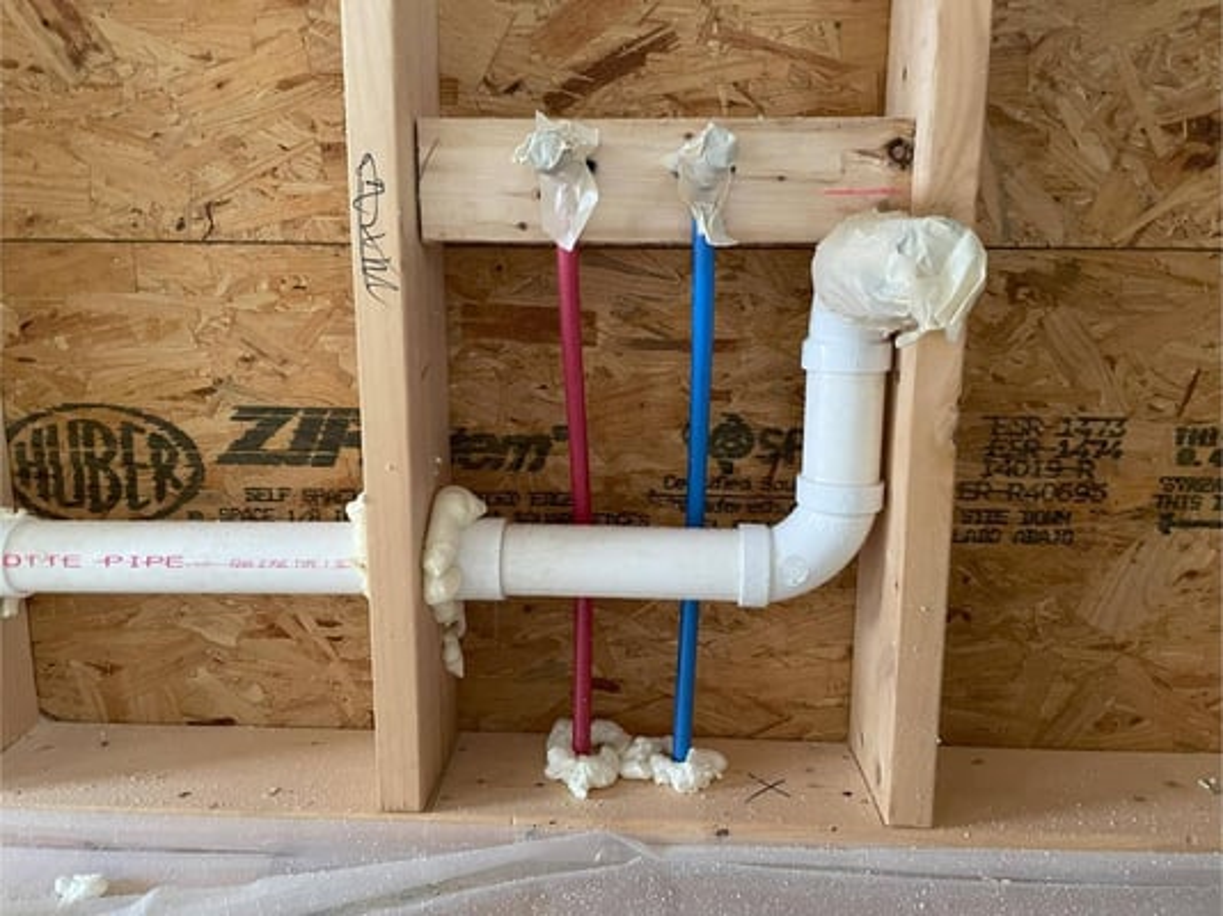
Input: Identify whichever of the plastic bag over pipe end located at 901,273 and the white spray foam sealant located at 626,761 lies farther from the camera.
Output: the white spray foam sealant
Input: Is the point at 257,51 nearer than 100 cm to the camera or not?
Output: no
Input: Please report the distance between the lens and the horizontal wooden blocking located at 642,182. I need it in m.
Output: roughly 1.292 m
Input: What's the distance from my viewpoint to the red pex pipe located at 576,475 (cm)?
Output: roughly 137.9 cm
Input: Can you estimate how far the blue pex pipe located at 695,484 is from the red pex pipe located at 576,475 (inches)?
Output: roughly 3.7 in
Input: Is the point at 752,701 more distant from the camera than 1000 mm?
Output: yes
